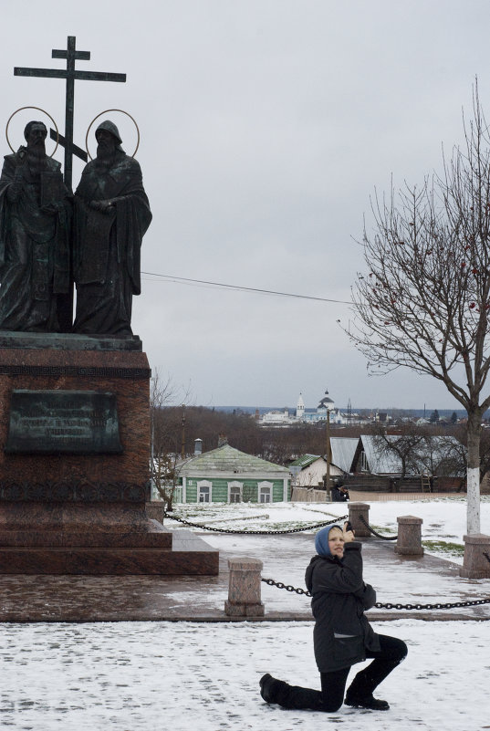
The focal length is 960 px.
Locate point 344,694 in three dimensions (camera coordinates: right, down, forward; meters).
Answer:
(0.61, 2.01, 5.88)

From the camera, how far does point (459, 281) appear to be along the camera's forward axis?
1730 cm

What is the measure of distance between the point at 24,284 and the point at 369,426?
62.6 meters

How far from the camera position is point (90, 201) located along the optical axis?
11.8 meters

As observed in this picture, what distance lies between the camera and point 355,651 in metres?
5.48

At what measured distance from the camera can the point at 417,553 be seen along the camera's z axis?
45.7 feet

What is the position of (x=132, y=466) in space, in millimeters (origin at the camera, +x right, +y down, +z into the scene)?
(-1270, 1146, 10898)

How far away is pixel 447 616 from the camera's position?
28.2ft

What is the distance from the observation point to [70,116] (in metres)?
12.2

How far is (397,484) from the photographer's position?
51.7 metres

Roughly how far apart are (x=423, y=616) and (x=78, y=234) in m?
6.19

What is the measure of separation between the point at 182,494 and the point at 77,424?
33.8 meters

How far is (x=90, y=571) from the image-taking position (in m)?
10.2

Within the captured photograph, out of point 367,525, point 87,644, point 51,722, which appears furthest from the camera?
point 367,525

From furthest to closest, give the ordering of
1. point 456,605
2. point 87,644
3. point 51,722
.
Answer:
point 456,605, point 87,644, point 51,722

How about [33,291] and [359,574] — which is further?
[33,291]

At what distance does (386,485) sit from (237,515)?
30.7 meters

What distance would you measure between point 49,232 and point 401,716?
7.80 metres

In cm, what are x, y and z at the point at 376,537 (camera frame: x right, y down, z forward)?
(227, 298, 1666)

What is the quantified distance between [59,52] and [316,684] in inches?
364

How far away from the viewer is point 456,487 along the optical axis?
56.1 metres

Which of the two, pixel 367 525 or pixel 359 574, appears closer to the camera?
pixel 359 574

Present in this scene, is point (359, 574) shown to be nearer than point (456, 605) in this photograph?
Yes
